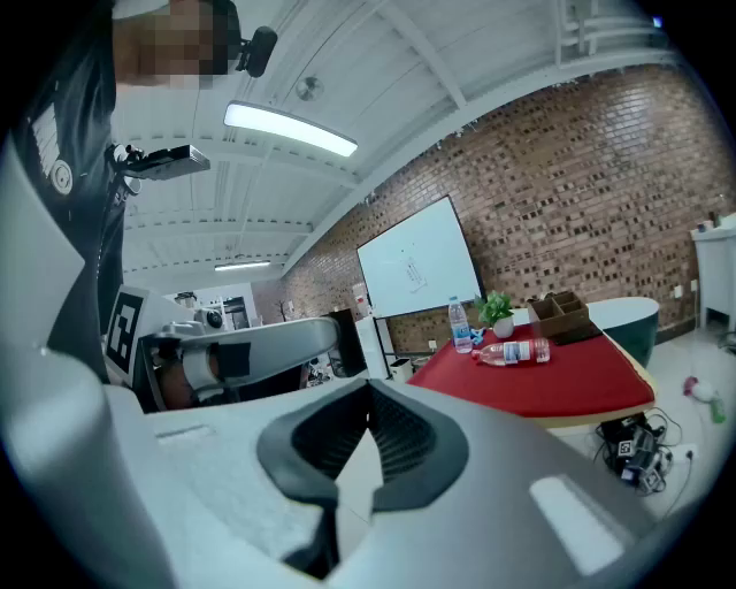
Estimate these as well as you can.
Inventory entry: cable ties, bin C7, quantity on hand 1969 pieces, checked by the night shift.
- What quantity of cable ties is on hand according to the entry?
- 1969 pieces
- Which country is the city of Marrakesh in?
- Marrakesh is in Morocco.
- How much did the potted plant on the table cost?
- The photo can't show what the plant cost, so I can't tell.
- If you measured straight from pixel (313, 197) to the fallen bottle near (513, 352) with a ruler, what would you get? Tell me briefly.
- Around 320 cm.
- Say the depth of pixel (327, 222). Tell me briefly.
- Pixel (327, 222) sits about 303 cm away.
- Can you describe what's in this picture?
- A wide-angle view over a dark gripper shows a room with a brick wall, a whiteboard, and a red-topped table holding water bottles, a small plant and a divided brown box, with a person partly visible at the left.
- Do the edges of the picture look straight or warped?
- They look warped, with a fisheye-style curve and dark corners.
- Tell me how far into the scene pixel (313, 197) sits, measured from the camera. Tell me briefly.
- It's about 267 cm away.
